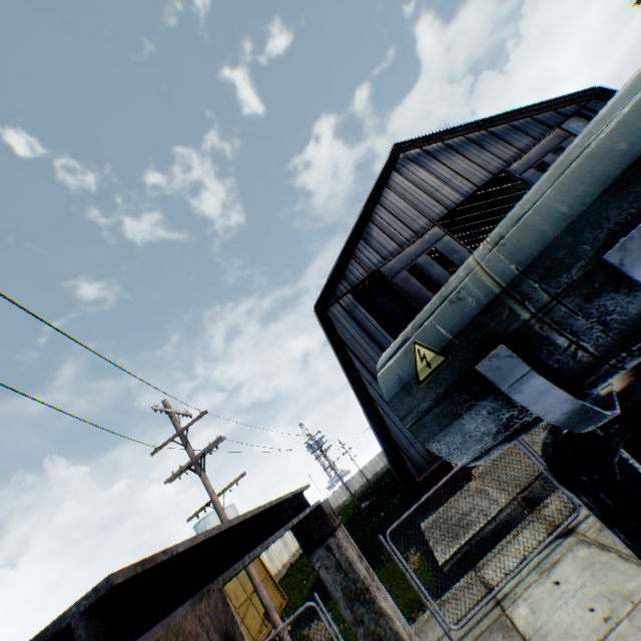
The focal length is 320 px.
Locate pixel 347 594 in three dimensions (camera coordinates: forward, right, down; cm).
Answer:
(247, 20, 211)

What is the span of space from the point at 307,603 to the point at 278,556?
148ft

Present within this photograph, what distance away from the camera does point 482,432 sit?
4.91 ft

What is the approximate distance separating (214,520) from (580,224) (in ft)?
190

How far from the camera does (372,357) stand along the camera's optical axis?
17.1 metres

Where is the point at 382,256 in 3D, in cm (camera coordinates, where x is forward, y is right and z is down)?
(1919, 369, -381)

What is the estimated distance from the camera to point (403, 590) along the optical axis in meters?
10.2

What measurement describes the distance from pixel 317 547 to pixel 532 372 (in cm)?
234

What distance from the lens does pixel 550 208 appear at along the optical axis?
1236 millimetres

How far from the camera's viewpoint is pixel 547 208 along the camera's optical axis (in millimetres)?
1246

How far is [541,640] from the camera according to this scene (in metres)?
4.88

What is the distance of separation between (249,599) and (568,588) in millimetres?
15865

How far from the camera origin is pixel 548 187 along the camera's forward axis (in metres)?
1.29

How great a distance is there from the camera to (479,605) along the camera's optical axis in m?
6.34

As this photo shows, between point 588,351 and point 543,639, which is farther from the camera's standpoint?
point 543,639

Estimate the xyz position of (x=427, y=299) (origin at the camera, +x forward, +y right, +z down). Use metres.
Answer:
(17.52, 5.83, -1.12)

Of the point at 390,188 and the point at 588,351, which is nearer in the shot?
the point at 588,351

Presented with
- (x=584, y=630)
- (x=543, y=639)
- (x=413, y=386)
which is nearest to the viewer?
(x=413, y=386)

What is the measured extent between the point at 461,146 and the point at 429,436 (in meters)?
24.6

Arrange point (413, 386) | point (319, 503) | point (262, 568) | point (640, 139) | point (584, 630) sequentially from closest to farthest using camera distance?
point (640, 139) → point (413, 386) → point (319, 503) → point (584, 630) → point (262, 568)

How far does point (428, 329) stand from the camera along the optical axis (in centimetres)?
161

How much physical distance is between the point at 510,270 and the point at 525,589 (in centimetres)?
779

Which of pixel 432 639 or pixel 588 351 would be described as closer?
pixel 588 351
